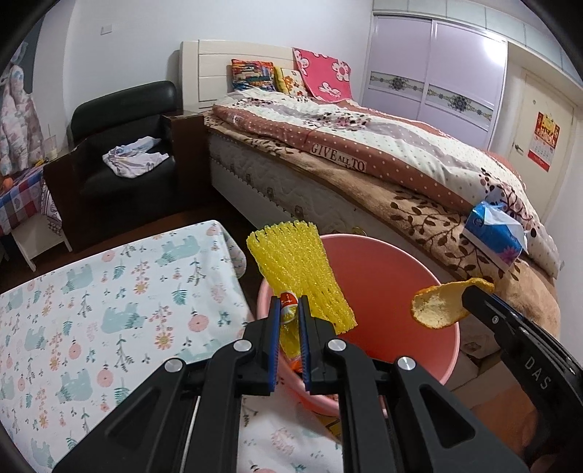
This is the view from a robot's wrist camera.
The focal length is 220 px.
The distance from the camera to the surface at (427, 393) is 5.1 centimetres.
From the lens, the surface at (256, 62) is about 131.3 centimetres away.
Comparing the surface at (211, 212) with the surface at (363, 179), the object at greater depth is the surface at (211, 212).
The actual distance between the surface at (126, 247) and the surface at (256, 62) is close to 179.5 centimetres.
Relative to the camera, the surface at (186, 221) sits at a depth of 114.4 centimetres.
